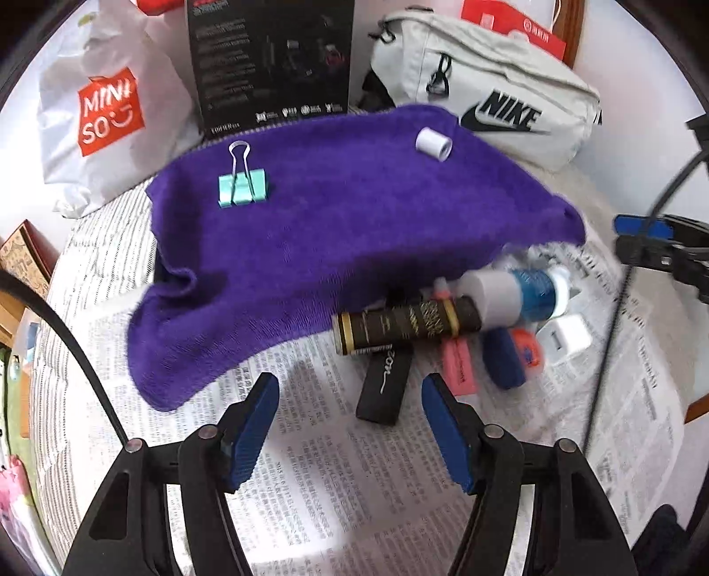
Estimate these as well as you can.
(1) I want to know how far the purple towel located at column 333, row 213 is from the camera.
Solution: Around 0.202 m.
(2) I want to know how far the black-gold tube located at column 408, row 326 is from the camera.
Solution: Around 0.136 m.
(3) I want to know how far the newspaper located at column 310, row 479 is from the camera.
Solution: Around 0.113 m.
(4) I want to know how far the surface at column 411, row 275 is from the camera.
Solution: Around 0.155 m.
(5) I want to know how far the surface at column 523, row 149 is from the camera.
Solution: Around 0.292 m.
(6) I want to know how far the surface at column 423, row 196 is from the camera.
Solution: Around 0.221 m.
